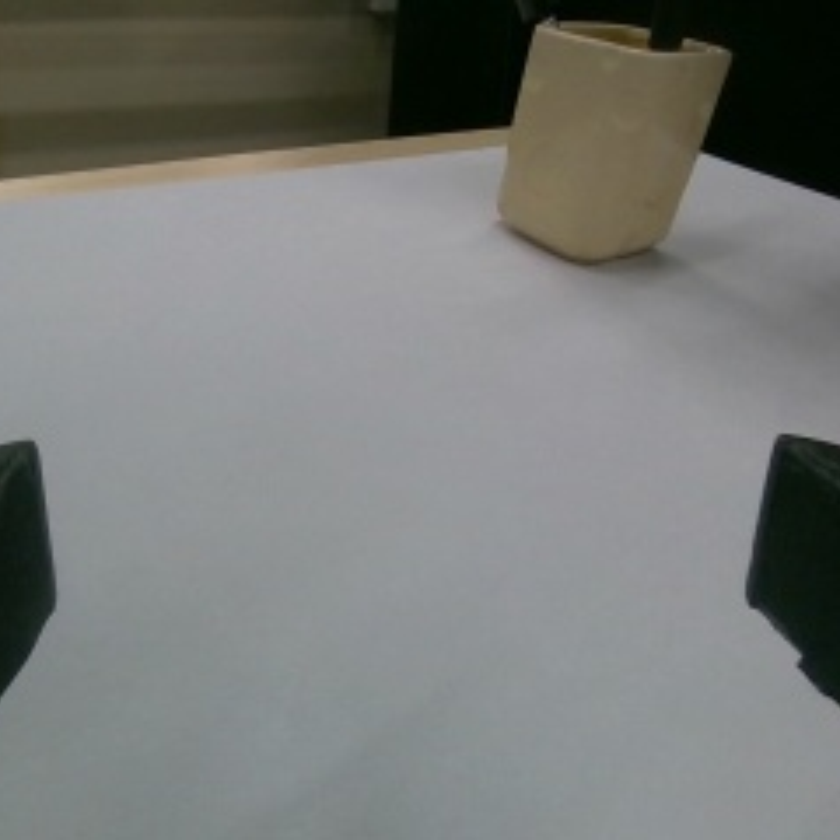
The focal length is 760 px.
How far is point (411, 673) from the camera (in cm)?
19.3
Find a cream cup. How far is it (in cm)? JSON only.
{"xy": [607, 134], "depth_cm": 37.6}
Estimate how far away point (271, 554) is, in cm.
22.1
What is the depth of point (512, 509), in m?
0.25
